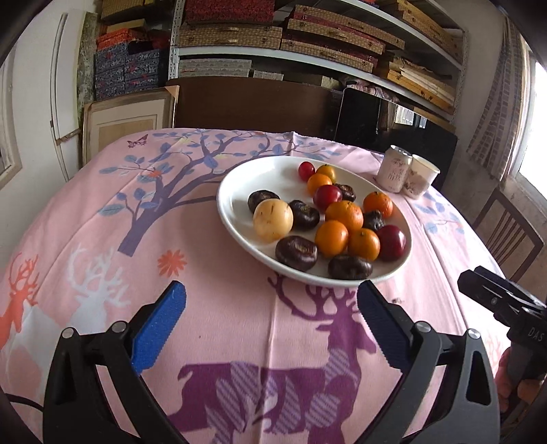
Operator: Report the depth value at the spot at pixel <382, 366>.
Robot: roughly 0.136 metres
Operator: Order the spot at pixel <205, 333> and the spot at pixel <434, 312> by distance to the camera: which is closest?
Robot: the spot at pixel <205, 333>
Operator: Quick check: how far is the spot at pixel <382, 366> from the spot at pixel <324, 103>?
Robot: roughly 1.161 metres
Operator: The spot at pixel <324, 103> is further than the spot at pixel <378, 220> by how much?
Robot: roughly 0.731 metres
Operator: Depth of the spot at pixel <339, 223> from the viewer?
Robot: roughly 0.213 metres
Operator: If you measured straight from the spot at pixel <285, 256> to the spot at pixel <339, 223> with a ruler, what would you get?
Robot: roughly 0.070 metres
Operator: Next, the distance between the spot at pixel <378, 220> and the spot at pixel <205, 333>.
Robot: roughly 0.232 metres
